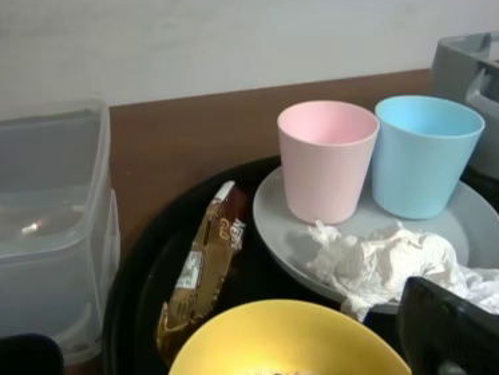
Operator: what move in the camera's directions, left/right, up/down and forward/back, gets the white napkin located at (365, 267) to where the light-blue cup located at (415, 147) is? Use cm. Round it. Positive means left and up and forward. Return JSON.
Robot: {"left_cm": -6, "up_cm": 7, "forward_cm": 5}
Operator: In the picture, does the path from the pink cup located at (329, 129) to the white napkin located at (365, 267) go down or up? Return JSON.
Robot: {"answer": "down"}
Operator: Considering only the vertical axis of the image, is the pink cup located at (329, 129) down or up from the brown wrapper? Return JSON.
Robot: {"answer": "up"}
Operator: As the image shows it, is the brown wrapper left or right of the white napkin located at (365, 267)? Return JSON.
Robot: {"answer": "left"}
Operator: width of the pink cup located at (329, 129) more than 11 cm? Return JSON.
Robot: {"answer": false}
Operator: The brown wrapper is where the pink cup located at (329, 129) has to end up. Which way does it move, left or right? Return JSON.
Robot: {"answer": "left"}
Operator: if the fingers only open to 2 cm, is the brown wrapper narrow enough for them? Return JSON.
Robot: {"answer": false}
